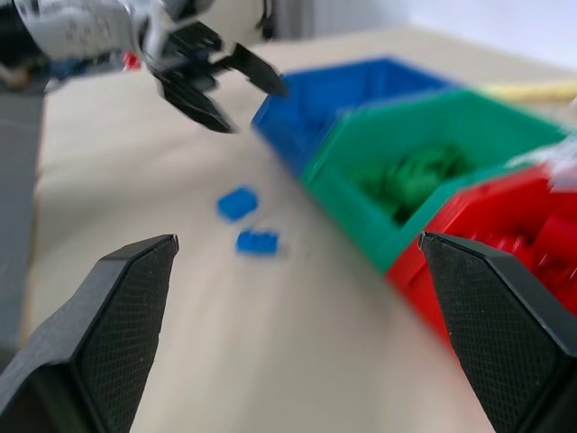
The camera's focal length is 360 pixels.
estimated depth of the surface at column 157, row 18 (cm)	29.9
viewer distance to the surface at column 347, row 174 (cm)	29.7
camera depth of the surface at column 52, row 216 (cm)	31.8
the surface at column 394, row 304 or the surface at column 504, row 265 in front	surface at column 504, row 265
distance from camera to the surface at column 300, row 218 (cm)	30.7
the surface at column 286, row 123 observed depth (cm)	38.6
